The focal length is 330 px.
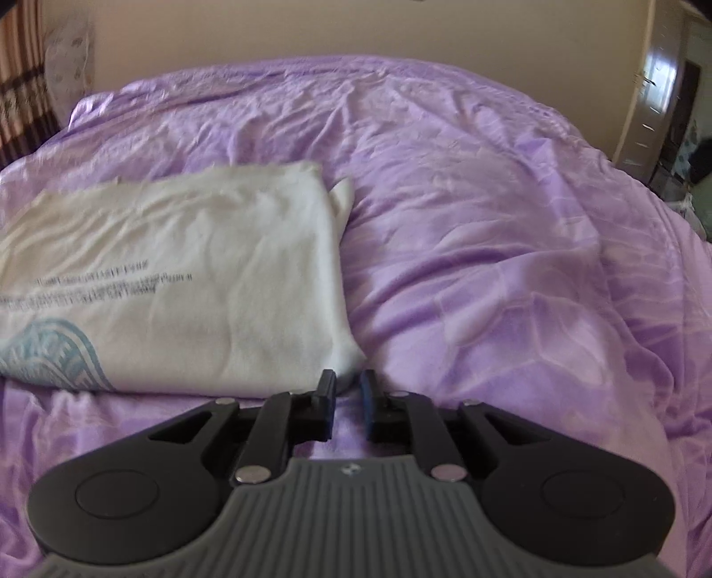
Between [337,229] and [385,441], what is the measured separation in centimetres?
20.0

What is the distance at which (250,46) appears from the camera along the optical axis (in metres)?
1.360

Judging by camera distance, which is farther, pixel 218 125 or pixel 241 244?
pixel 218 125

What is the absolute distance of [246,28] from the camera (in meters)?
1.277

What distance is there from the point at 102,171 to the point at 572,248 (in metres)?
0.629

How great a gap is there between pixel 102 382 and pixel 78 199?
1.168ft

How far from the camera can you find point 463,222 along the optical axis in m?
0.246

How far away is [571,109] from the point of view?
1621 millimetres

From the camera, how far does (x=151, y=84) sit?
2.445 feet

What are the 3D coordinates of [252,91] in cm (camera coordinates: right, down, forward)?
(-24.9, -52.7, 70.6)

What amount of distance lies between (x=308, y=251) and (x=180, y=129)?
17.91 inches

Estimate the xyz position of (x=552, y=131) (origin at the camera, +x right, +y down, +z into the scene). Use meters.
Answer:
(0.405, -0.337, 0.521)

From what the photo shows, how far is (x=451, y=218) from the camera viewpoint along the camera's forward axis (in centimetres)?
24.9

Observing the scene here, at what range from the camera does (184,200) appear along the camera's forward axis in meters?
0.340

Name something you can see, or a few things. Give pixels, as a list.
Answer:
- door [663, 89]

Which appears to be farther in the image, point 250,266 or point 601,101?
point 601,101

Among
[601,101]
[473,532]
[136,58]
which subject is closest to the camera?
[473,532]

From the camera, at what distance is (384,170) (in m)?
0.334
